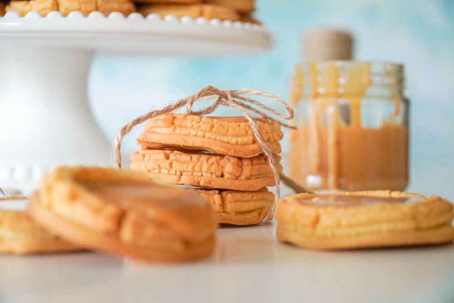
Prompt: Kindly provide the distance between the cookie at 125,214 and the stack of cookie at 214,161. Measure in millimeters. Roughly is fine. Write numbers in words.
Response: Ninety-four millimetres.

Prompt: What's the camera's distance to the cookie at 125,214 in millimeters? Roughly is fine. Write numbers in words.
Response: Three hundred one millimetres.

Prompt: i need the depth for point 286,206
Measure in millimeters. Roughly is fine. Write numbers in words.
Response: Three hundred fifty-six millimetres.

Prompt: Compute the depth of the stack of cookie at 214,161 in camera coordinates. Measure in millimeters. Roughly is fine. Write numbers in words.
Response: Three hundred eighty-eight millimetres.

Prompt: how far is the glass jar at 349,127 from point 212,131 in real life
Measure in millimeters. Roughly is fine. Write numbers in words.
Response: Two hundred eighteen millimetres.

